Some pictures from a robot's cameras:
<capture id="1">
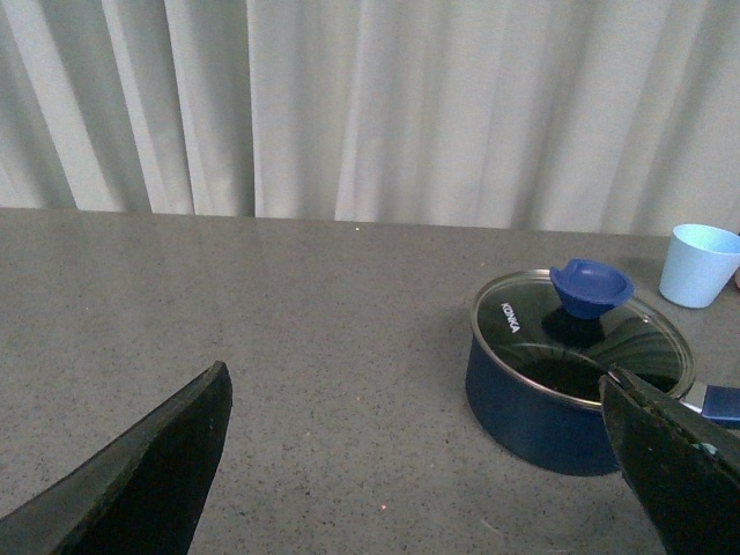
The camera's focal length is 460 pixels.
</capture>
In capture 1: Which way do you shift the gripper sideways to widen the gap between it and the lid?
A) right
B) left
B
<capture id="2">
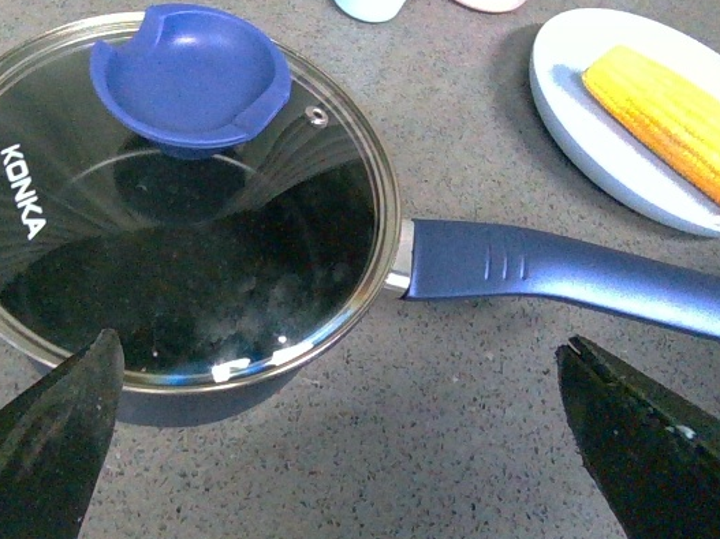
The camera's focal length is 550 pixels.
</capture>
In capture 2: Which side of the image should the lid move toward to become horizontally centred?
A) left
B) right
B
